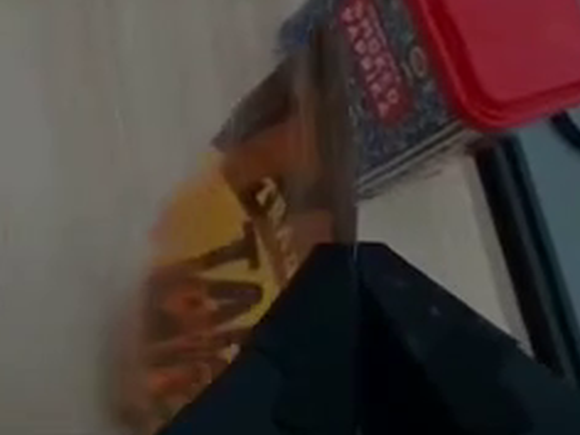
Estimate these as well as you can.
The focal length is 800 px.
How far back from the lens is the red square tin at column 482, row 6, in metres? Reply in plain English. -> From the lens, the red square tin at column 482, row 6 is about 0.186 metres away.
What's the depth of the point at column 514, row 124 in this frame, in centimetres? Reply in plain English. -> The distance between the lens and the point at column 514, row 124 is 18.6 centimetres.
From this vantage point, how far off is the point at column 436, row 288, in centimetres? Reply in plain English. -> From where the picture was taken, the point at column 436, row 288 is about 9.0 centimetres away.
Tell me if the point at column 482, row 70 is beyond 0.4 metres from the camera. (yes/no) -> No
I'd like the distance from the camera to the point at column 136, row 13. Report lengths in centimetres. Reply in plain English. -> The estimated depth of the point at column 136, row 13 from the camera is 24.2 centimetres.
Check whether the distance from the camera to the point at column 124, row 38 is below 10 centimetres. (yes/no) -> No
